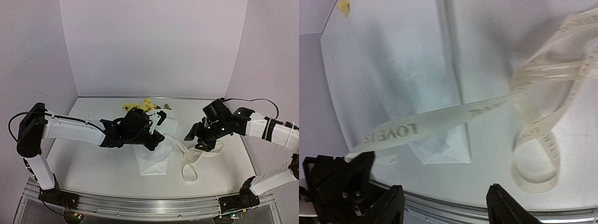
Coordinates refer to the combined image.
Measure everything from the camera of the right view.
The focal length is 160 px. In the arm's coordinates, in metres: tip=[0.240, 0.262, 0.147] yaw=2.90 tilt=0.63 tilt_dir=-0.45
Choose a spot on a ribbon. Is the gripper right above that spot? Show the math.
Ribbon: pixel (439, 121)
Spot straight below the gripper: (510, 119)
Offset right in the picture: about -0.037 m
Offset up in the picture: about 0.027 m
Picture right, in the arm's axes = (cos(yaw), sin(yaw)) = (cos(2.90), sin(2.90)) = (-0.971, 0.239)
Picture up, in the arm's axes = (-sin(yaw), cos(yaw)) = (-0.239, -0.971)
Move = offset right * picture right + offset up * picture up = -0.037 * (-0.971, 0.239) + 0.027 * (-0.239, -0.971) = (0.029, -0.035) m
Goal = tip + move = (0.240, 0.262) + (0.029, -0.035) = (0.269, 0.227) m
Length of the move = sqrt(0.029^2 + (-0.035)^2) = 0.045 m
Lined up (within 0.02 m)? 0.045 >= 0.02, so no
